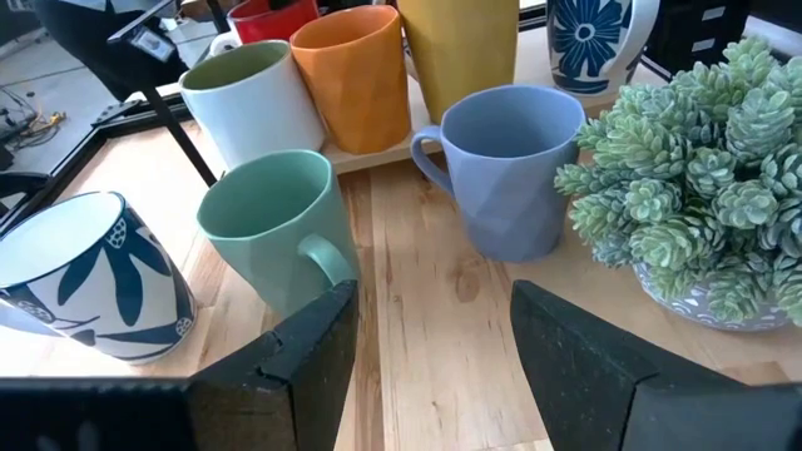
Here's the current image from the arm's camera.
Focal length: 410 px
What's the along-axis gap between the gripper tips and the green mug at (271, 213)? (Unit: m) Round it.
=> approx. 0.19 metres
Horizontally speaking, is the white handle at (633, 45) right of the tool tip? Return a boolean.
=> true
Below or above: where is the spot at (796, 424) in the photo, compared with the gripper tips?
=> below
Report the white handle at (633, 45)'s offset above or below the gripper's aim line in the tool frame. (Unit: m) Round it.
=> up by 0.08 metres
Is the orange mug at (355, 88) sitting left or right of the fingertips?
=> left
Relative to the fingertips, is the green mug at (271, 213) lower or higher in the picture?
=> higher
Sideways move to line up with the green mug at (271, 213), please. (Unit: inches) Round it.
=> left by 4 inches
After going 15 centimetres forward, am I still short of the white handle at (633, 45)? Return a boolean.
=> true
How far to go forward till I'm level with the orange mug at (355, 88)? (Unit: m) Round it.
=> approx. 0.23 metres
